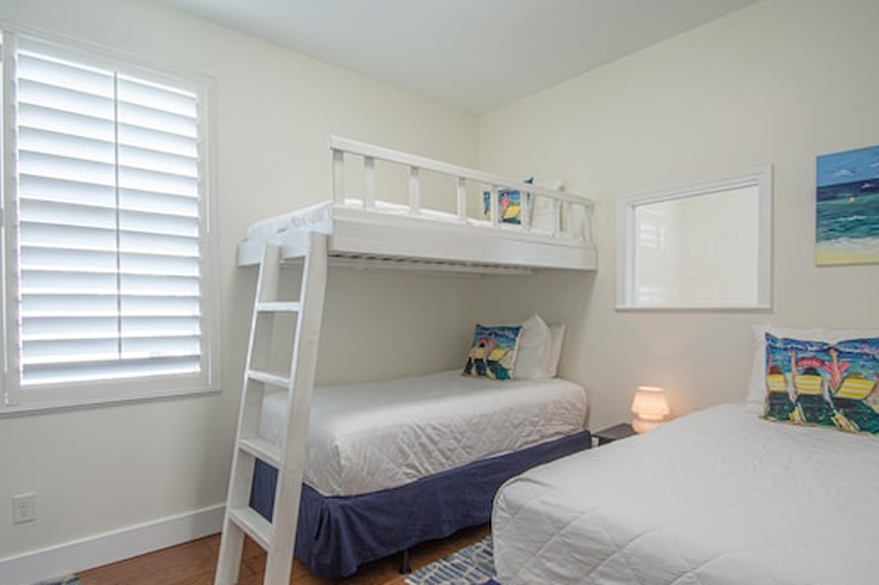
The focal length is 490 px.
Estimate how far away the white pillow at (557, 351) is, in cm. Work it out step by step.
Edge pixels: (558, 324), (554, 377)
Actual size ≈ 34.1 cm
Size in the image = √((558 − 554)² + (377 − 324)²) = 53 px
Depth = focal length × actual size / size in the image = 490 × 34.1 / 53 = 315.3 cm
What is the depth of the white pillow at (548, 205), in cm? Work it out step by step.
Edge pixels: (552, 180), (545, 232)
Actual size ≈ 35.1 cm
Size in the image = √((552 − 545)² + (232 − 180)²) = 52 px
Depth = focal length × actual size / size in the image = 490 × 35.1 / 52 = 330.8 cm
